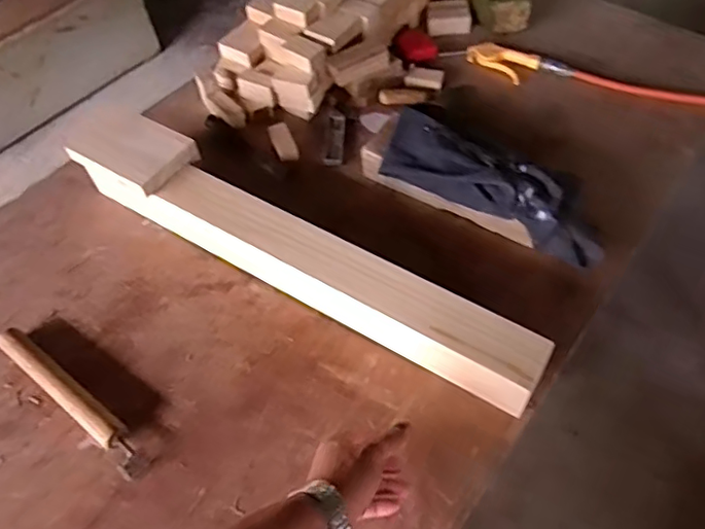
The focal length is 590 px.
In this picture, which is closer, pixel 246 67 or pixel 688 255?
pixel 246 67

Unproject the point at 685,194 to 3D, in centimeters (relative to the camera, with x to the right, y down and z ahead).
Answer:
(113.0, -23.9, 193.2)

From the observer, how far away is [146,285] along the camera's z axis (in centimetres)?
87.2

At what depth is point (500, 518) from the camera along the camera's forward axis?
1325 millimetres

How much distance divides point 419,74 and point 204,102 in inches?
15.56

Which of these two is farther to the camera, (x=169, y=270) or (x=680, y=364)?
(x=680, y=364)

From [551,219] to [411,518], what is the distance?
0.424m

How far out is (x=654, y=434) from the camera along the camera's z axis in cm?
147.7

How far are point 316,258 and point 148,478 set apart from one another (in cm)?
33.6

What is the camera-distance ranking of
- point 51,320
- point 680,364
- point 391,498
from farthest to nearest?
1. point 680,364
2. point 51,320
3. point 391,498

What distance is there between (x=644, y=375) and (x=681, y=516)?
1.433 ft

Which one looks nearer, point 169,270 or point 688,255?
point 169,270

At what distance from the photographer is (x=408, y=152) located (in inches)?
35.60

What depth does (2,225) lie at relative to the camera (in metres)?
0.957

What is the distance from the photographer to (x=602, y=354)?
173.6cm

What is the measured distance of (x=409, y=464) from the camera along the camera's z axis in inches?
27.23

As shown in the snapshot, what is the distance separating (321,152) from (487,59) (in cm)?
39.2

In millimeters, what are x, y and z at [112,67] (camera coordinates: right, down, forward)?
(-944, -780, 2411)

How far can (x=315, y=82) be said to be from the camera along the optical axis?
40.21 inches

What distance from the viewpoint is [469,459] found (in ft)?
2.262

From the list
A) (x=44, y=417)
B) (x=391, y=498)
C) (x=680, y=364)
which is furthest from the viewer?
(x=680, y=364)

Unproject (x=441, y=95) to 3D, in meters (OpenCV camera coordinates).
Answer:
(0.164, -0.312, 1.080)

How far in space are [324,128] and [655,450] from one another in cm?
114.1
